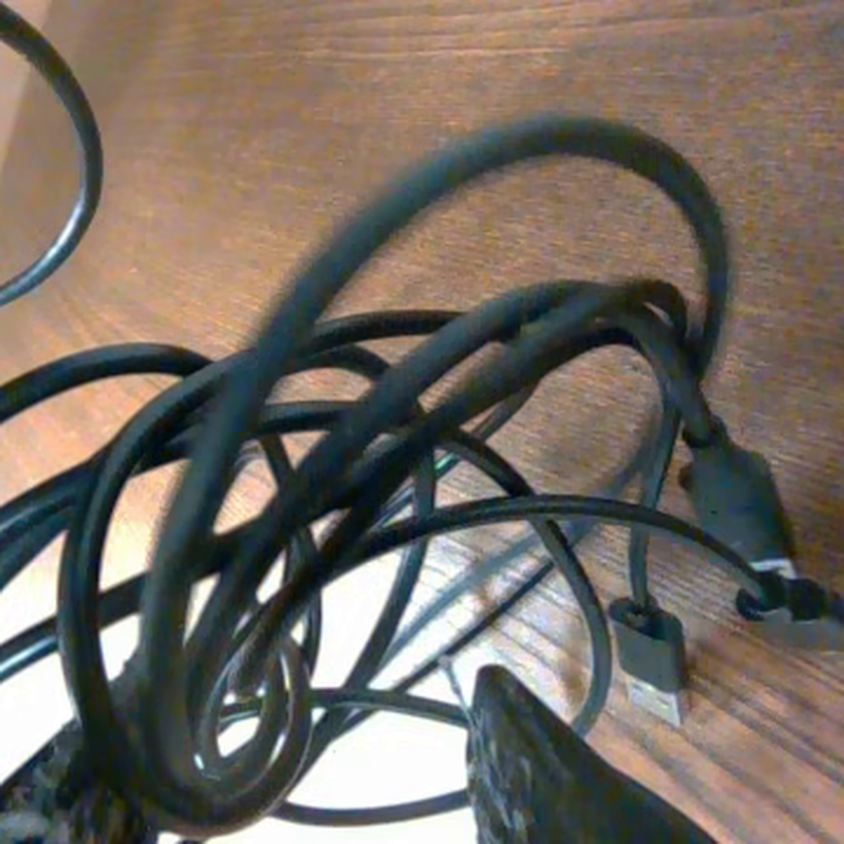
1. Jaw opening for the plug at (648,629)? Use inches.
roughly 0.5 inches
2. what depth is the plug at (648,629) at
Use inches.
roughly 6.1 inches
